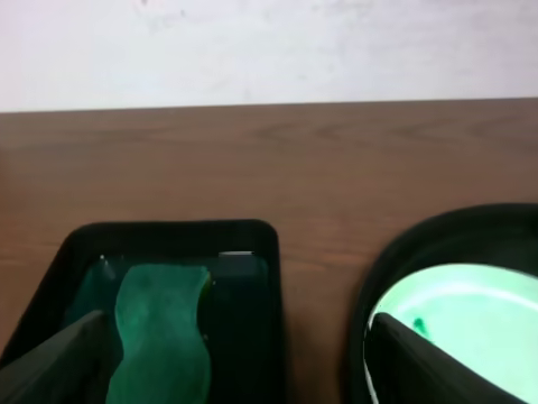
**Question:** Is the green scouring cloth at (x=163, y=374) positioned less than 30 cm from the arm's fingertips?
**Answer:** yes

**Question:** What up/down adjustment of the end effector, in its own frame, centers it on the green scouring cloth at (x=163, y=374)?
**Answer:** down by 13.1 cm

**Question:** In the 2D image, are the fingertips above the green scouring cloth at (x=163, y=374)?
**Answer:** yes

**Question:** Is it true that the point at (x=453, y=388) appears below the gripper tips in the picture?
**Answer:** yes

